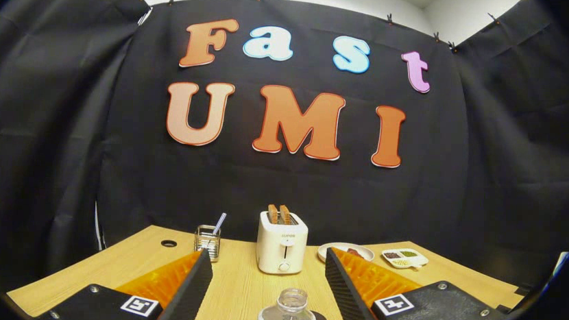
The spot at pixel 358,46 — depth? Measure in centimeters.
95.4 centimeters

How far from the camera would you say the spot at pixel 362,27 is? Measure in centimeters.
98.0 centimeters

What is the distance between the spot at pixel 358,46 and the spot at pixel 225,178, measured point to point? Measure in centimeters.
95.8 centimeters

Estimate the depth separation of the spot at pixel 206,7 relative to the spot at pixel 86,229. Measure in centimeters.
26.2 centimeters

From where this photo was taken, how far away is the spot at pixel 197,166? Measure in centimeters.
83.4 centimeters

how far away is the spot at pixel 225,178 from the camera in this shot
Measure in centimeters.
83.6 centimeters

